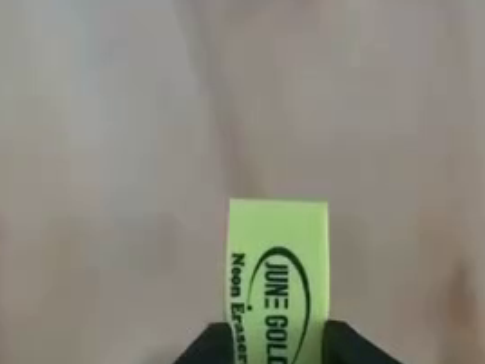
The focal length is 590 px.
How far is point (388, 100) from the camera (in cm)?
13.4
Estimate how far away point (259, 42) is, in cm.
13.7
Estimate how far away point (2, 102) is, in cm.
14.8
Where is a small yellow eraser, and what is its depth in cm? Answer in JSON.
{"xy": [277, 229], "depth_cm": 10.5}
